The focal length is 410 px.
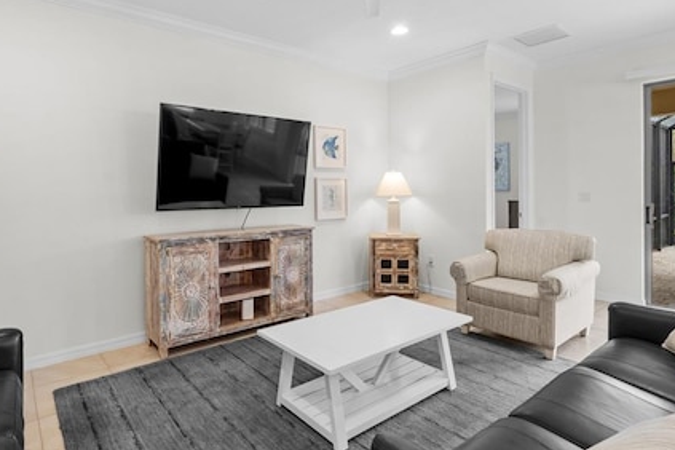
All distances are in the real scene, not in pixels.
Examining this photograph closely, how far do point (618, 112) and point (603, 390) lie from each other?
3.77 metres

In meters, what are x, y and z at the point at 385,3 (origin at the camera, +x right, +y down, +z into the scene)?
(0.37, -1.77, 3.19)

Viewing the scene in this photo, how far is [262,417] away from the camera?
2251 mm

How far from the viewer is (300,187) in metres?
4.12

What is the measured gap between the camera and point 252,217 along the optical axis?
3.96 meters

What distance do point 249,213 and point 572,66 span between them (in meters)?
3.94

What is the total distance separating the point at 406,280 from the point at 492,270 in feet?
3.88

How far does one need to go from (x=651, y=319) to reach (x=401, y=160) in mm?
3225

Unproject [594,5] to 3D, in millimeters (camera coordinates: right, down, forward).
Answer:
(2069, -1790, 3365)

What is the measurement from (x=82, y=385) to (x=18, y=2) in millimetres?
2632

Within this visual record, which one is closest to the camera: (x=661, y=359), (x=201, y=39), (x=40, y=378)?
(x=661, y=359)

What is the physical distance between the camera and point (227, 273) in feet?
12.0

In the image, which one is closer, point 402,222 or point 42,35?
point 42,35

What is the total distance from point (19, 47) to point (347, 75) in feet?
10.3

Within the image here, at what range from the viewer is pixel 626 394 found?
168cm

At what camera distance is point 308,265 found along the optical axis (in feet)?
12.6

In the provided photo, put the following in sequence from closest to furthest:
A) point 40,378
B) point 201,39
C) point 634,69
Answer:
1. point 40,378
2. point 201,39
3. point 634,69

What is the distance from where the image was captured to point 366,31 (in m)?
3.70

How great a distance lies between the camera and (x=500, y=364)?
2995 mm

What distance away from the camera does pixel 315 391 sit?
2.40 m

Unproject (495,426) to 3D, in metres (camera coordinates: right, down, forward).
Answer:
(0.54, 0.69, 1.48)

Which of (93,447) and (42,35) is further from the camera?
(42,35)
